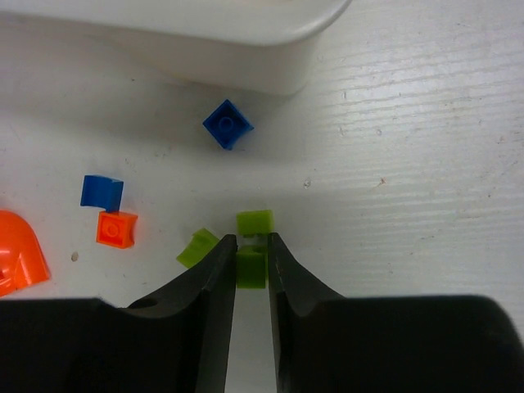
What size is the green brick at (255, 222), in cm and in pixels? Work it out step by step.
Physical size ≈ 1.6 cm
Edges: (237, 224), (273, 222)
Apparent size = √((273 - 237)² + (224 - 222)²) = 36 px
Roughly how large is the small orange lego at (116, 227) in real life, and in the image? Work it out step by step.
Physical size ≈ 1.7 cm
Edges: (114, 246), (118, 211)
Apparent size = √((118 - 114)² + (246 - 211)²) = 35 px
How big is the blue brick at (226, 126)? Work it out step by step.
Physical size ≈ 1.6 cm
Edges: (214, 138), (240, 113)
Apparent size = √((240 - 214)² + (138 - 113)²) = 36 px
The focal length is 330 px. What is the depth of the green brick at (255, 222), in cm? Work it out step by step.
Distance from the camera = focal length · physical size / apparent size = 330 · 1.6 / 36 = 14.7 cm
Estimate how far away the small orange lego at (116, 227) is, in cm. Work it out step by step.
Distance from the camera = focal length · physical size / apparent size = 330 · 1.7 / 35 = 16.0 cm
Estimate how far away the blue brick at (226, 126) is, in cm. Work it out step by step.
Distance from the camera = focal length · physical size / apparent size = 330 · 1.6 / 36 = 14.7 cm
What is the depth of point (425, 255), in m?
0.14
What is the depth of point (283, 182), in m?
0.15
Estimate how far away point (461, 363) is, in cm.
3.0
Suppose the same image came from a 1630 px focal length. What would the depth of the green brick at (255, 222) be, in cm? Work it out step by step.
Distance from the camera = focal length · physical size / apparent size = 1630 · 1.6 / 36 = 72.4 cm
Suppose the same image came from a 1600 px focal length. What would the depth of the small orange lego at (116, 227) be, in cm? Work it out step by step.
Distance from the camera = focal length · physical size / apparent size = 1600 · 1.7 / 35 = 77.7 cm
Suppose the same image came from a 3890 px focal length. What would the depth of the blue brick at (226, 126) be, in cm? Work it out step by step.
Distance from the camera = focal length · physical size / apparent size = 3890 · 1.6 / 36 = 172.9 cm
